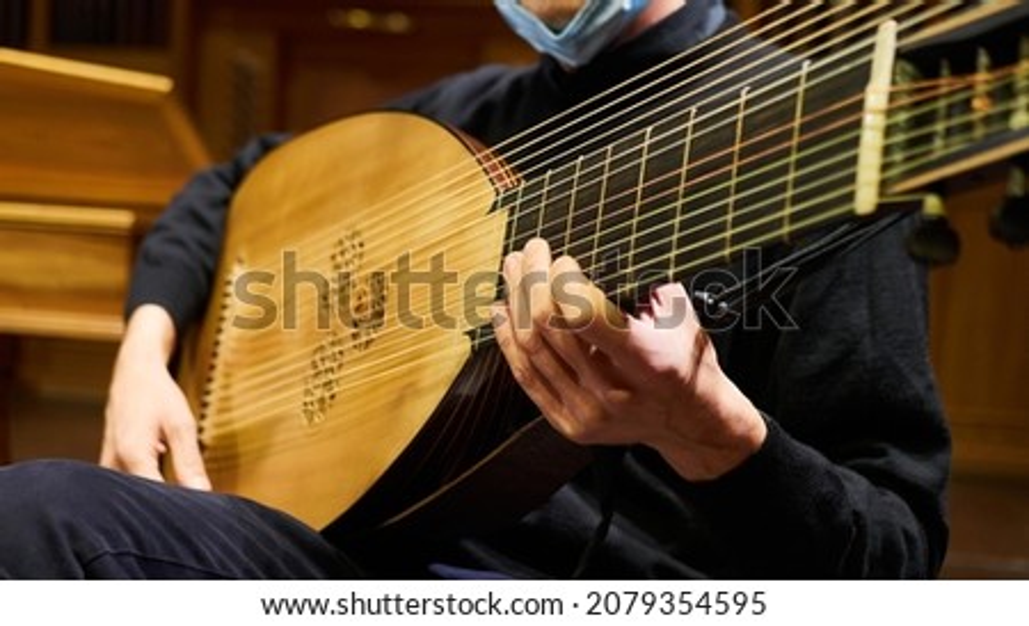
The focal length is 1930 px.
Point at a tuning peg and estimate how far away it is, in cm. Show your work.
Pixel: (934, 236)
Edges: (931, 195), (936, 263)
Size in pixels = √((936 − 931)² + (263 − 195)²) = 68 px
Actual size ≈ 3.8 cm
Distance from the camera = focal length × actual size ÷ size in pixels = 1930 × 3.8 ÷ 68 = 107.9 cm
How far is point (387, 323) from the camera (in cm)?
148.1
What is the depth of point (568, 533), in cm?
148.5
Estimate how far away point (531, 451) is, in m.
1.34
